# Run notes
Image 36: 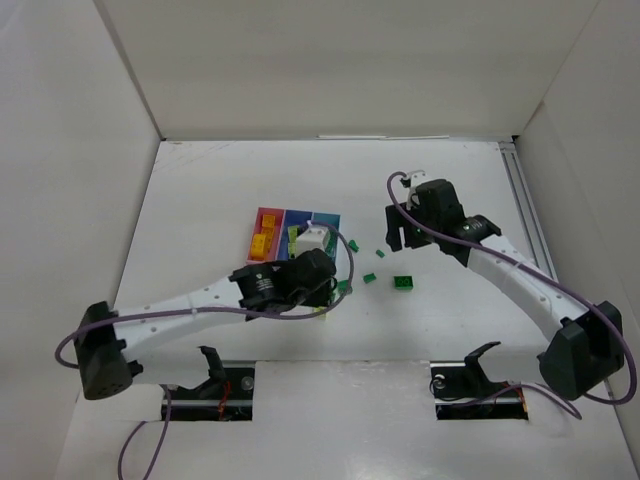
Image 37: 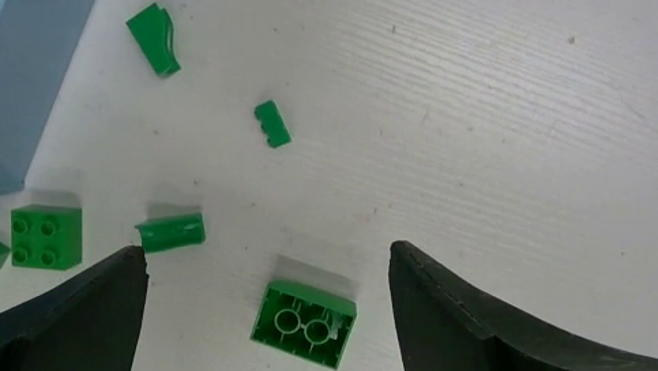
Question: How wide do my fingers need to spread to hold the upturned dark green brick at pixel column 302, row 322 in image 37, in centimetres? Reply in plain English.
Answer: For the upturned dark green brick at pixel column 302, row 322 in image 37, the width is 4.7 cm.

